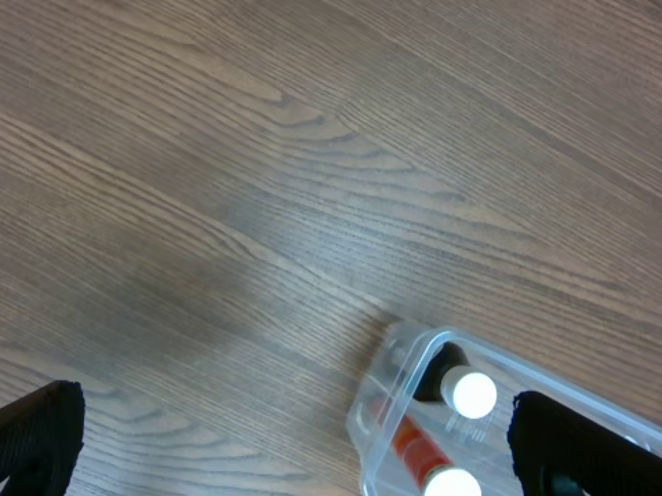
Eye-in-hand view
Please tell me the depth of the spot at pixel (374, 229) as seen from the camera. The camera is separated from the spot at pixel (374, 229) by 39.6 centimeters.
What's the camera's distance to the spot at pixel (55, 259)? The picture puts the spot at pixel (55, 259) at a depth of 34.1 centimeters.
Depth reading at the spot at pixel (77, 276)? Relative to the camera, the spot at pixel (77, 276) sits at a depth of 34.5 centimeters.
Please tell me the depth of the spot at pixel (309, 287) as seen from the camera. The z-distance from the camera to the spot at pixel (309, 287) is 38.5 centimeters.
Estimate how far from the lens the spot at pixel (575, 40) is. Relative to the camera, the spot at pixel (575, 40) sits at a depth of 43.4 centimeters.
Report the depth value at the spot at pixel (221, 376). The range from the camera to the spot at pixel (221, 376) is 37.1 centimeters.
